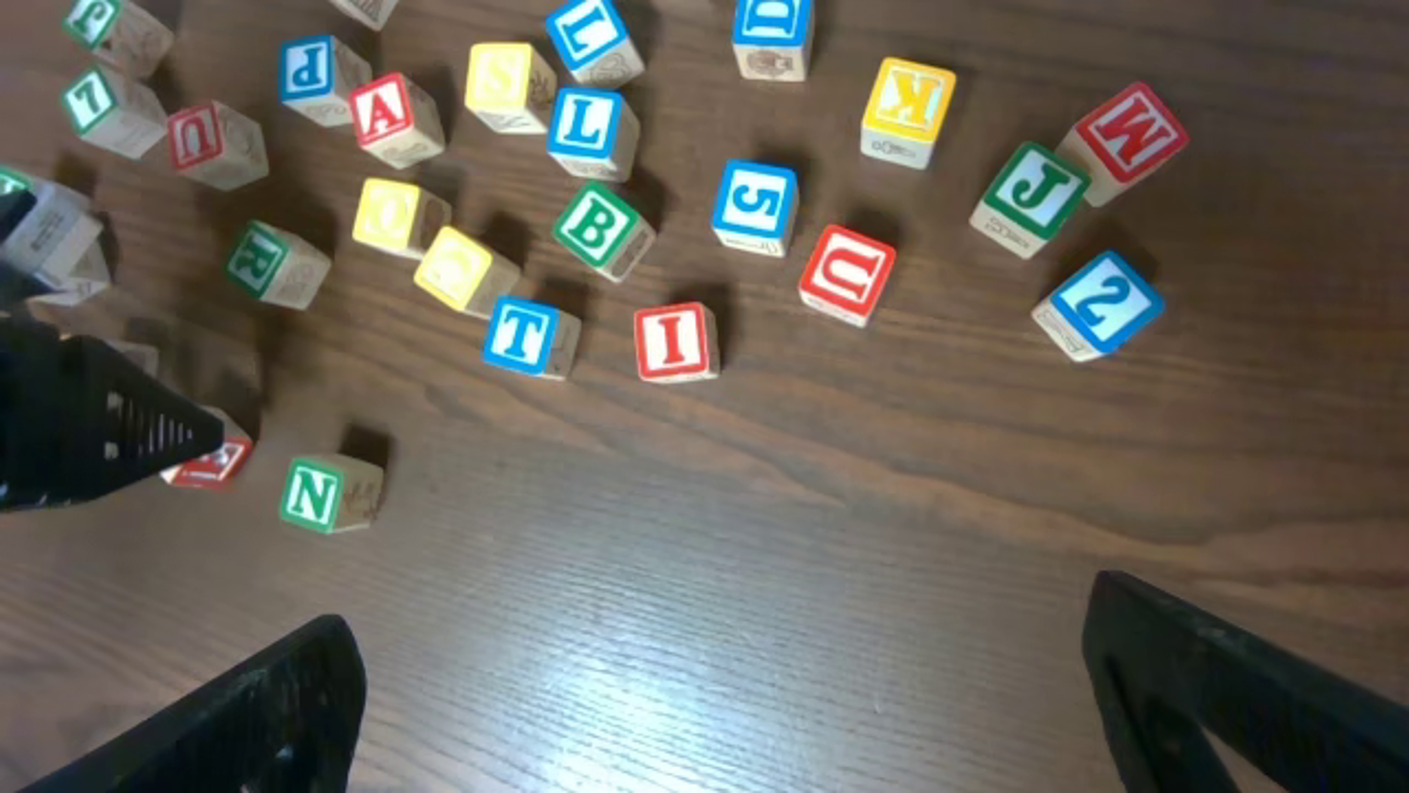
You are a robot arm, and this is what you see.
Q1. Before the grasp: does the yellow block located at column 912, row 91 fit within a 1.4 cm grip aperture? Return a boolean.
A1. False

Q2. Depth comparison between the yellow block located at column 912, row 91 and the red-faced wooden cube located at column 208, row 472: which is farther?
A2. red-faced wooden cube

Q3. What's the z-distance of the blue cube located at column 756, row 208 from the camera (centimetres)?
A3. 29.3

Q4. Based on this photo, what's the distance between the red-faced wooden cube located at column 208, row 472 and the blue cube located at column 756, row 208 (centimetres)?
A4. 30.2

